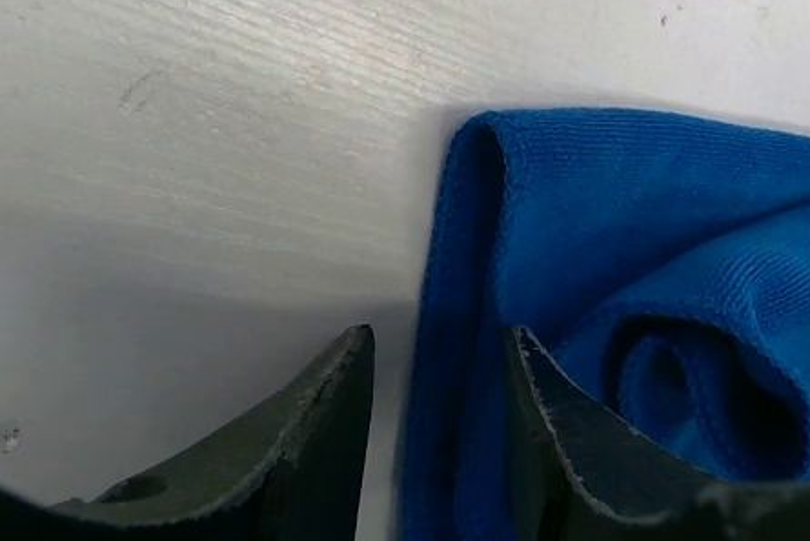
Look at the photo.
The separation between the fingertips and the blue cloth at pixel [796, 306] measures 8.7 centimetres.
